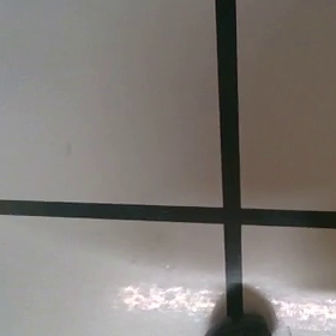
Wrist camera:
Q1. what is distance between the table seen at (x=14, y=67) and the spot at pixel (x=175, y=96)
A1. 3.7 cm

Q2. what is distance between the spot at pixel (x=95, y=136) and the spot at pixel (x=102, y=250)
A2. 2.8 cm

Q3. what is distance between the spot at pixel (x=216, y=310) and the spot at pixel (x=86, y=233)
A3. 3.6 cm

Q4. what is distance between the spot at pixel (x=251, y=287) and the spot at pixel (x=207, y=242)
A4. 1.5 cm

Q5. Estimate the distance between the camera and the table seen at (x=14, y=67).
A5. 10.9 cm

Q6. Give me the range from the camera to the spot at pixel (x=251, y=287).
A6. 10.8 cm

